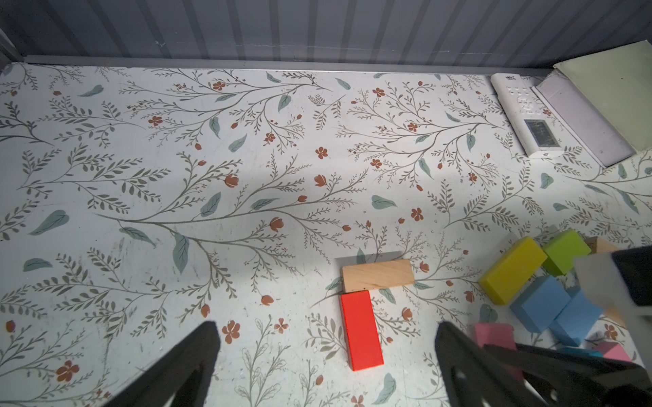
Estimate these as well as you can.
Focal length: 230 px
fingertips → the plain tan block near <385, 274> (centimetres) = 16
fingertips → the red block near <365, 353> (centimetres) = 14
fingertips → the pink block near <492, 334> (centimetres) = 21
fingertips → the yellow block near <512, 270> (centimetres) = 27
fingertips → the light blue block near <544, 298> (centimetres) = 29
